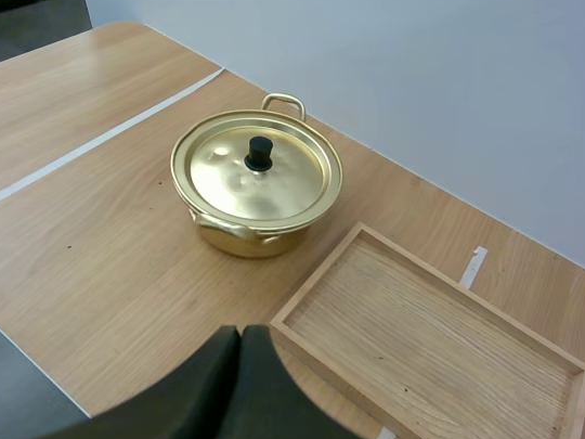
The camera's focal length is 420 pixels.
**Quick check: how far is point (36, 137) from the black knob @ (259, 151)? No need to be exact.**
~301 mm

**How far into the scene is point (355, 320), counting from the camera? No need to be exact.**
~399 mm

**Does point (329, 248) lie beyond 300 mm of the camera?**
yes

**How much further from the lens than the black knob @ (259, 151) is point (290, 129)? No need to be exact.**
~71 mm

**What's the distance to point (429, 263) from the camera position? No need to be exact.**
~467 mm

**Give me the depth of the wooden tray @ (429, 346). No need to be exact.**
~392 mm

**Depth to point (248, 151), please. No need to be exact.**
~427 mm

